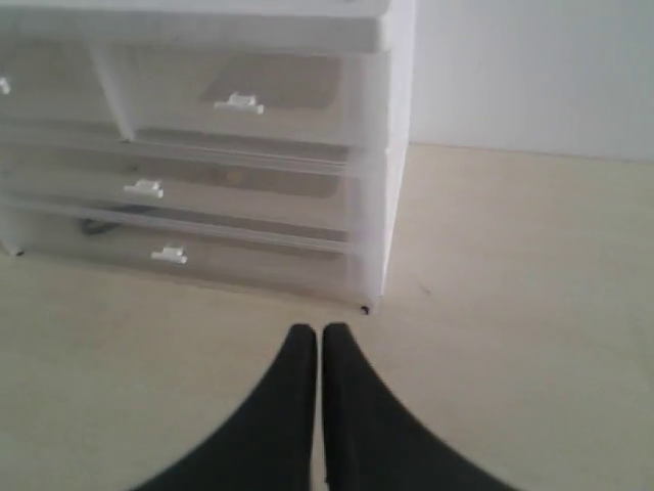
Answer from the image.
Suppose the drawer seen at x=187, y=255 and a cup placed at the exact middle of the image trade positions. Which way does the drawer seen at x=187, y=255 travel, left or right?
Right.
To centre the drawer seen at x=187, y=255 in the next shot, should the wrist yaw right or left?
Left.
